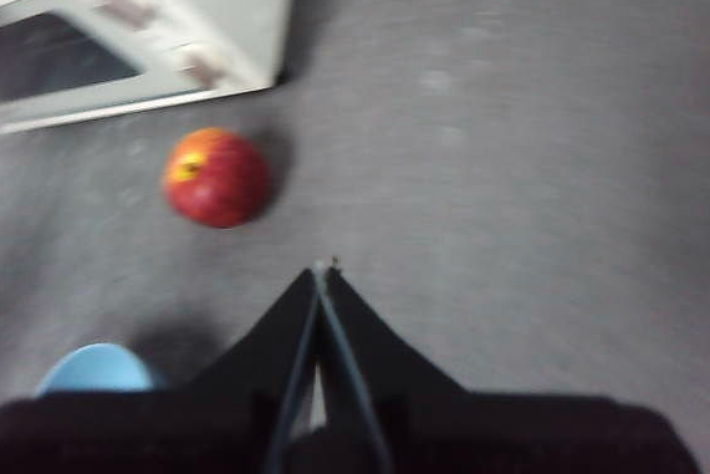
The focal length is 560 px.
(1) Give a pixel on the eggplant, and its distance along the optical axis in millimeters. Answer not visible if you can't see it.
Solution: not visible
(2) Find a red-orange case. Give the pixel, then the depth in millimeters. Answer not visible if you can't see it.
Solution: not visible
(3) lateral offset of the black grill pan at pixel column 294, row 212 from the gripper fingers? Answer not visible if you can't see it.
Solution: not visible
(4) At which pixel can you see an apple, and how far away, in millimeters? Answer not visible if you can't see it.
Solution: column 216, row 178, 390 millimeters
